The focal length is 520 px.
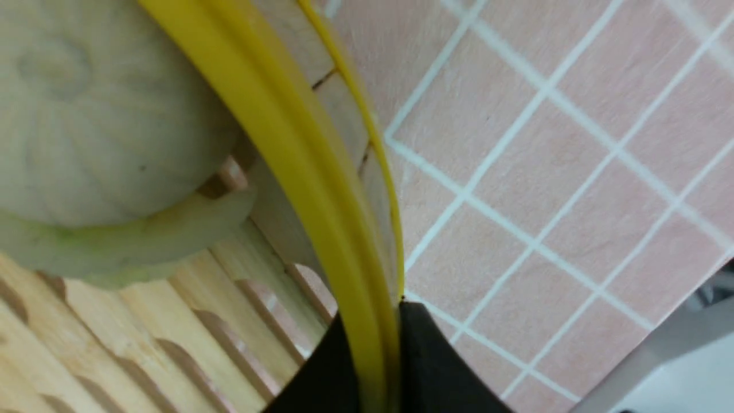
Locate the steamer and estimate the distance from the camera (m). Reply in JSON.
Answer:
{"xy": [298, 166], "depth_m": 0.073}

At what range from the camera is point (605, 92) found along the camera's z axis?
19.3 cm

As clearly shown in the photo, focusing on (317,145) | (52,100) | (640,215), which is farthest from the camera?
(640,215)

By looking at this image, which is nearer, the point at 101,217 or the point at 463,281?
the point at 101,217

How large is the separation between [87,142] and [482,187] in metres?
0.141

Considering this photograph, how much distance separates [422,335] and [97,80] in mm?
76

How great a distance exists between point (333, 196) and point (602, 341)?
20.7cm

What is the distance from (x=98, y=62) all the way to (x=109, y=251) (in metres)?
0.039

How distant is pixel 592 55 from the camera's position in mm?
187

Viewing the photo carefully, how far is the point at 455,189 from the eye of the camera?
0.655ft

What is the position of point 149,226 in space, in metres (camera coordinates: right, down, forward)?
(-0.046, 0.003, 0.110)

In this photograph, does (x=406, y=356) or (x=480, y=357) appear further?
(x=480, y=357)

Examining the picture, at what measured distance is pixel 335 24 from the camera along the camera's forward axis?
170 millimetres

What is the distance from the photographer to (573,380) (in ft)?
0.807

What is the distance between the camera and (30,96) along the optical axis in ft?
0.312

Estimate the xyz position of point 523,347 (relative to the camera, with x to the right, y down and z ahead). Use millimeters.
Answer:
(70, 61, 235)

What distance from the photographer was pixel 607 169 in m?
0.206

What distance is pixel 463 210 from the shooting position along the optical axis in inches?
8.02
